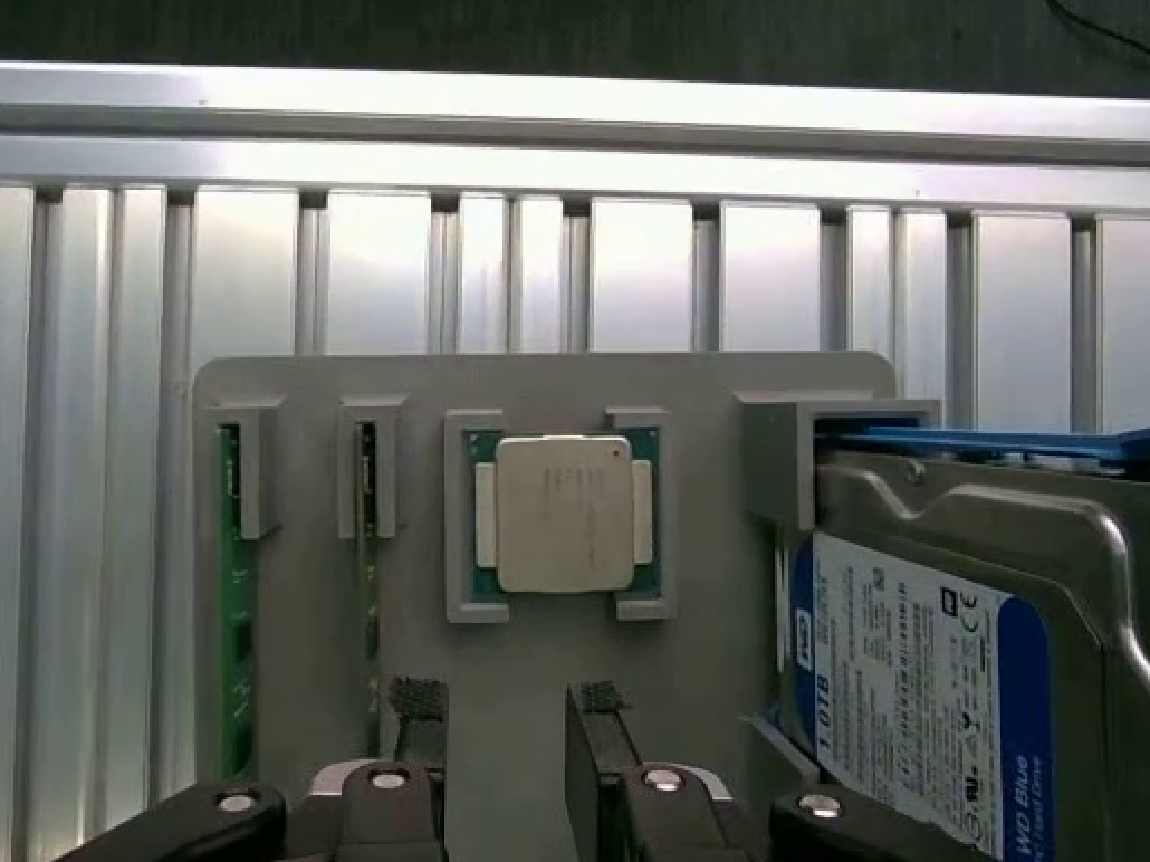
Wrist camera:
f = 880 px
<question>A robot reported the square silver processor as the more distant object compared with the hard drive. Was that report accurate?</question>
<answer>yes</answer>
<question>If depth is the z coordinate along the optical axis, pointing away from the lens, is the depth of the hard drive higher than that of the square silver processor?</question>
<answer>no</answer>
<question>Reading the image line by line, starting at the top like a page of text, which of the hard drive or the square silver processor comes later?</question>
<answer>the hard drive</answer>
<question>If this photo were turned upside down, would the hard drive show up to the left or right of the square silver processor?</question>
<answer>left</answer>
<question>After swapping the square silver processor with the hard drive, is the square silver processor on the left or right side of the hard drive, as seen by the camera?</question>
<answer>right</answer>
